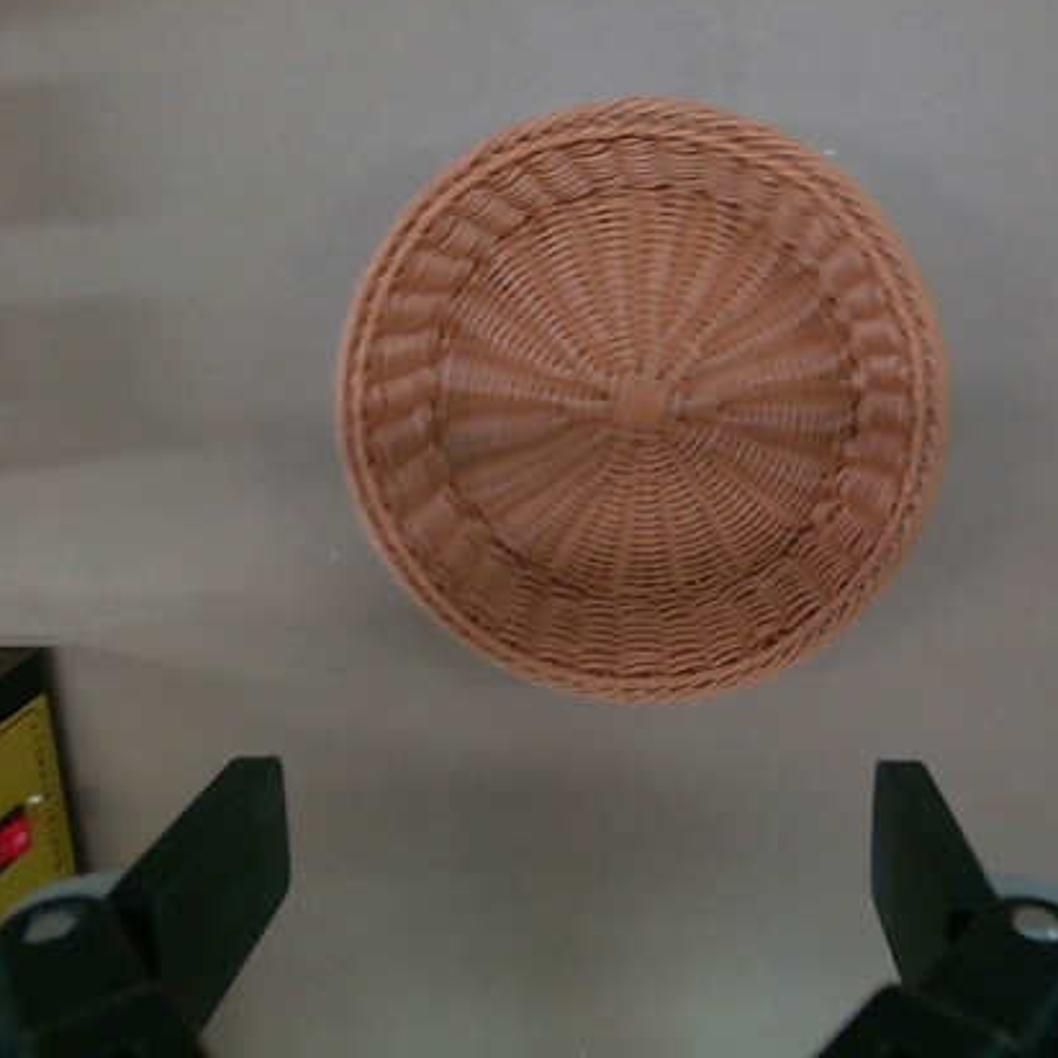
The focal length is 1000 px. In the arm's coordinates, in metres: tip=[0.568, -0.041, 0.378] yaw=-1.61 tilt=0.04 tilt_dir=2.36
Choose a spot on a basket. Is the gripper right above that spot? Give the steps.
Basket: pixel (640, 391)
Where the gripper would land: (651, 421)
Gap right in the picture ≈ -0.006 m
Gap up in the picture ≈ 0.016 m
Picture right, in the arm's axes = (cos(yaw), sin(yaw)) = (cos(-1.61), sin(-1.61)) = (-0.039, -0.999)
Picture up, in the arm's axes = (-sin(yaw), cos(yaw)) = (0.999, -0.039)
Move = gap right · picture right + gap up · picture up = -0.006 · (-0.039, -0.999) + 0.016 · (0.999, -0.039) = (0.016, 0.005) m
Target = tip + move = (0.568, -0.041) + (0.016, 0.005) = (0.584, -0.036) m
Length of the move = √(0.016² + 0.005²) = 0.017 m
Lined up (within 0.02 m)? 0.017 < 0.02, so yes
